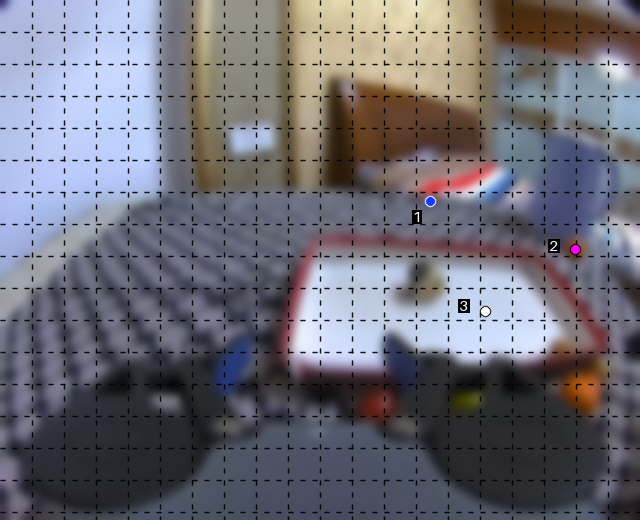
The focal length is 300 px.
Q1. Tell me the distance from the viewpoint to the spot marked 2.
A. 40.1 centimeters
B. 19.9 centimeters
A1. A.

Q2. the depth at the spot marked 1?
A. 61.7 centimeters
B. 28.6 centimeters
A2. A.

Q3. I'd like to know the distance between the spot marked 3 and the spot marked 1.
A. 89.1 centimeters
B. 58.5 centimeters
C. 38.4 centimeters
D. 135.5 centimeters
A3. C.

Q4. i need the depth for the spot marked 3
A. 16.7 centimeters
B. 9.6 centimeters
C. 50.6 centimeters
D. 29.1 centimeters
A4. D.

